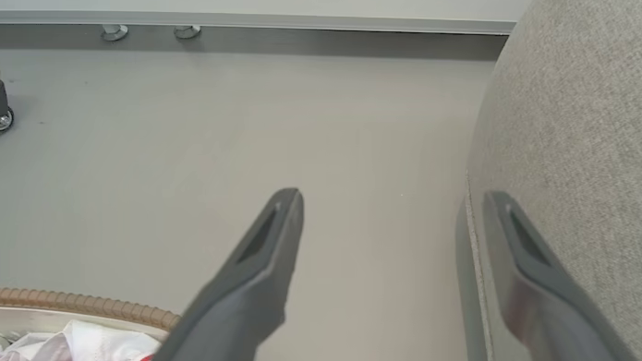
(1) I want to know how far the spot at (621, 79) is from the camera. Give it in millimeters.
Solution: 171 millimeters.
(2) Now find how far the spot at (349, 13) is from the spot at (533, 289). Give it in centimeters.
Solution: 54.5 centimeters.
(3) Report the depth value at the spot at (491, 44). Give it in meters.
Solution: 0.642 meters.
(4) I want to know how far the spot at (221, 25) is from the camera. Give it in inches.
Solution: 24.0 inches.
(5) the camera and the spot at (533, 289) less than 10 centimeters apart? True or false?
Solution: True.
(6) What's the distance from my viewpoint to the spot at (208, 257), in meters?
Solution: 0.483 meters.
